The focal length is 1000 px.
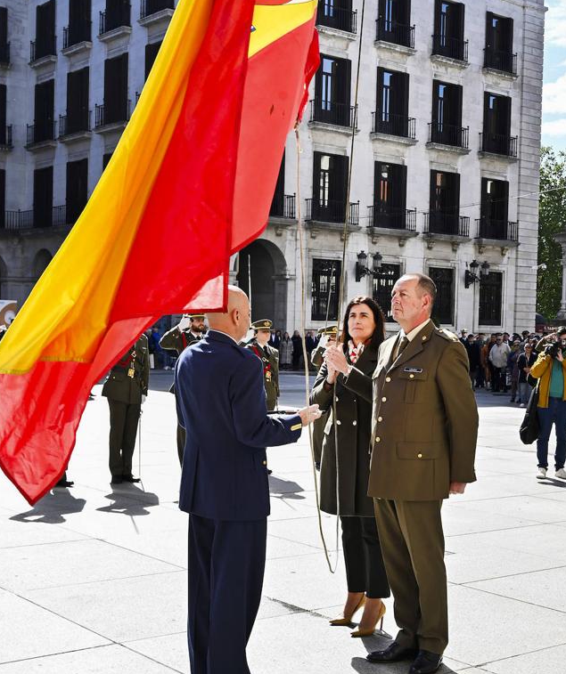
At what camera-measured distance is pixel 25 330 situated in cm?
421

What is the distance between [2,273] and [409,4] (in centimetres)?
1970

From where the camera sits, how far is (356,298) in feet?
20.3

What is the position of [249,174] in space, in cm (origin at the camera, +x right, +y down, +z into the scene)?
(-15, -74, 454)

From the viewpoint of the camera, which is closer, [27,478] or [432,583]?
[27,478]

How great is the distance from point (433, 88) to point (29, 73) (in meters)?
17.1

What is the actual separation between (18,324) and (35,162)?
130 feet

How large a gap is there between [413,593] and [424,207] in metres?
34.1

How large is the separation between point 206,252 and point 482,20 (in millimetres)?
38518

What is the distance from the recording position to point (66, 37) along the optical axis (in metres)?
40.6

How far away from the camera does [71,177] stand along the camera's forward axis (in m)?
39.8

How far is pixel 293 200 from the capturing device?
116 feet

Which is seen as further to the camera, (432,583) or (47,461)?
(432,583)

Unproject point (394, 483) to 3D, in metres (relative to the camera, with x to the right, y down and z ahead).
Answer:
(0.58, 0.76, 5.23)

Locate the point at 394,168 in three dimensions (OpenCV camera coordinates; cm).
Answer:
(421, -637, 3777)

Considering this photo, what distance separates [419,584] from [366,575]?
1.97ft

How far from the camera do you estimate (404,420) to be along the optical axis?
17.3ft

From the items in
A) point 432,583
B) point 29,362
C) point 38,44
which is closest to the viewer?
point 29,362

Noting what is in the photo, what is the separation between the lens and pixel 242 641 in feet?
15.3

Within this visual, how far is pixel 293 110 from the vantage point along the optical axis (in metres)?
4.81

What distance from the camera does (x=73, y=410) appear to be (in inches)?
165

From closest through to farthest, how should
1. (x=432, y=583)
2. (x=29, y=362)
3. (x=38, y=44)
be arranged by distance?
(x=29, y=362)
(x=432, y=583)
(x=38, y=44)

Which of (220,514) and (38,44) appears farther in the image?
(38,44)
